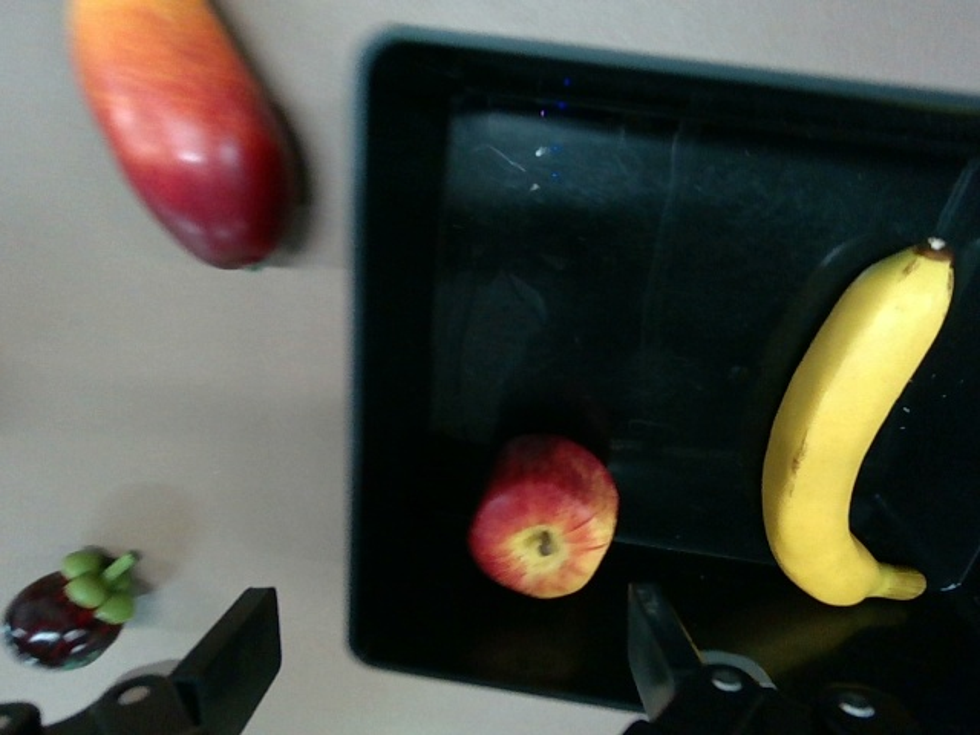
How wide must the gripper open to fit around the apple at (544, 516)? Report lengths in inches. 2.3 inches
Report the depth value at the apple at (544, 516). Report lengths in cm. 25.5 centimeters
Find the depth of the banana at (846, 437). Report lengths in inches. 10.0 inches
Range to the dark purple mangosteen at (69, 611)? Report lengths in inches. 13.5 inches
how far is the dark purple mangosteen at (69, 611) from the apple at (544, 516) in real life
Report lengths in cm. 29.3 centimeters
